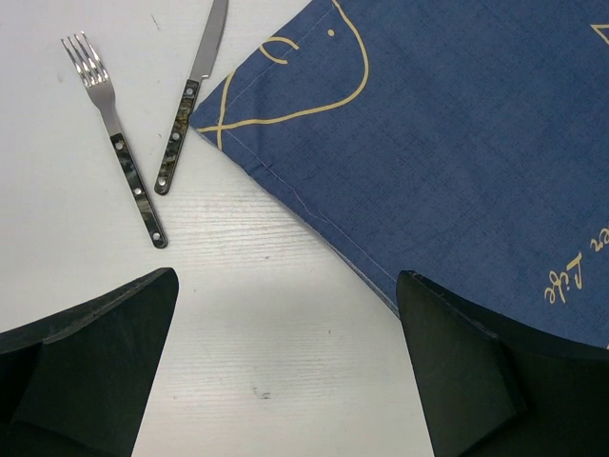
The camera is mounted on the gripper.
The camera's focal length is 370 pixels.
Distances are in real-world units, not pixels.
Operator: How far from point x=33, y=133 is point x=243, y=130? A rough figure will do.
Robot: Just about 8 inches.
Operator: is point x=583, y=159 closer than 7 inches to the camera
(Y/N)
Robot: N
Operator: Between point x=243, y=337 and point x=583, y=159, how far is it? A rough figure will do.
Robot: roughly 15 inches
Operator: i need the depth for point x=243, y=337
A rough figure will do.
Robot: I'd estimate 14 inches.
